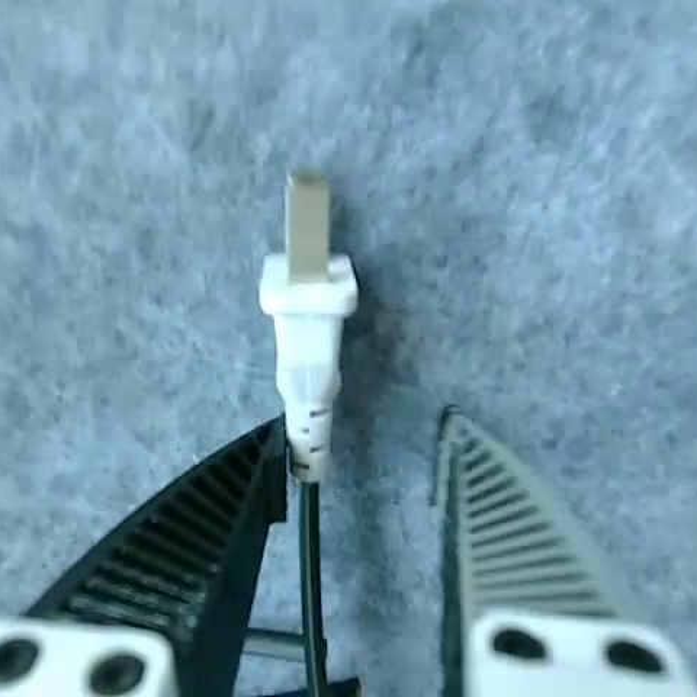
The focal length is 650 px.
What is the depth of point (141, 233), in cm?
11.7
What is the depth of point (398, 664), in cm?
14.6
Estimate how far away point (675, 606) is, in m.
0.134
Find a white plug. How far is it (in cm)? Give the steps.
Position in the image: (310, 294)
Edge pixels: (286, 426), (326, 184)
Size in pixels = sqrt((326 - 286)**2 + (426 - 184)**2) = 245 px
Real size ~ 4.2 cm
Distance = focal length * real size / size in pixels = 650 * 4.2 / 245 = 11.1 cm
